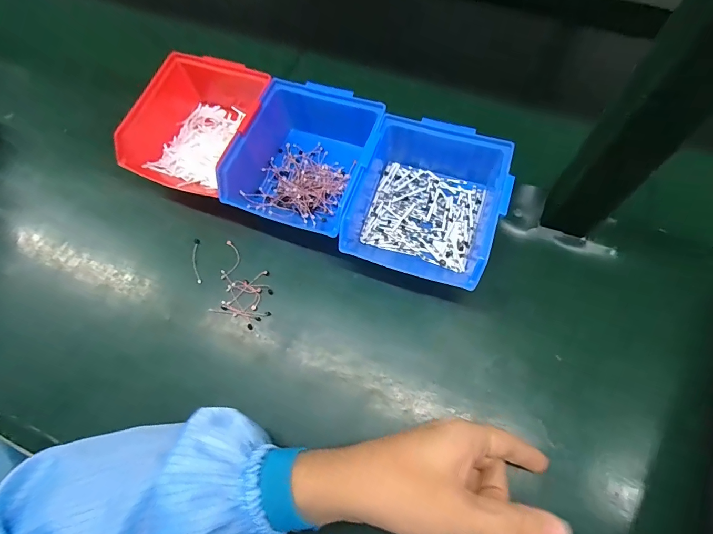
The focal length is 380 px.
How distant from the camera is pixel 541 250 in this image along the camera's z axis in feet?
1.21

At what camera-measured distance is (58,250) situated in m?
0.39

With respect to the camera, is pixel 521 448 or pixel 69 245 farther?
pixel 69 245

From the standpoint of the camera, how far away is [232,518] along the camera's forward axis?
0.731 ft

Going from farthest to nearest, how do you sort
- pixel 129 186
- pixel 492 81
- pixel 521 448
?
pixel 492 81 > pixel 129 186 > pixel 521 448

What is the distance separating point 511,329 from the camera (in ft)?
1.13

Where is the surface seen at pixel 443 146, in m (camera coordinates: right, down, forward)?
(0.084, -0.116, 0.369)

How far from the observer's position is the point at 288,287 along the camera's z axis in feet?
1.19

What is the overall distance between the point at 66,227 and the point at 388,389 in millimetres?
366

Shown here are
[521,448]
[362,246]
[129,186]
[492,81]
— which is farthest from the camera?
[492,81]

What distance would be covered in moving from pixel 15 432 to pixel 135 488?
0.606 feet

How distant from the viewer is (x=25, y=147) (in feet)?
1.44

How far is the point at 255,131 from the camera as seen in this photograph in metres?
0.37

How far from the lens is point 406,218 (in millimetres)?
381

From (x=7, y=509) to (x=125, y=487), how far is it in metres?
0.07

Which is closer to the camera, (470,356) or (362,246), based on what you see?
(470,356)

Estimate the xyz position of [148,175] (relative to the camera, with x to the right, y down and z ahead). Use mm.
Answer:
(-217, -96, 400)

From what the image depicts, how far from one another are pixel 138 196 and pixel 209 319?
16.4cm

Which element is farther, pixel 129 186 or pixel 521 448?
pixel 129 186

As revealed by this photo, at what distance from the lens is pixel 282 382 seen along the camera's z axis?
1.079ft

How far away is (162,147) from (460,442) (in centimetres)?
40.2

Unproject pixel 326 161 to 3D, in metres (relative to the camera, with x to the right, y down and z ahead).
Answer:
(-0.032, -0.113, 0.408)
